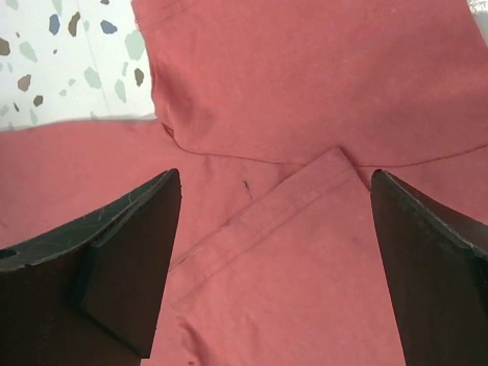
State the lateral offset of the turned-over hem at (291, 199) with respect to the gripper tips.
right 0.009 m

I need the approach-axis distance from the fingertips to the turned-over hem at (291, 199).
0.049 m

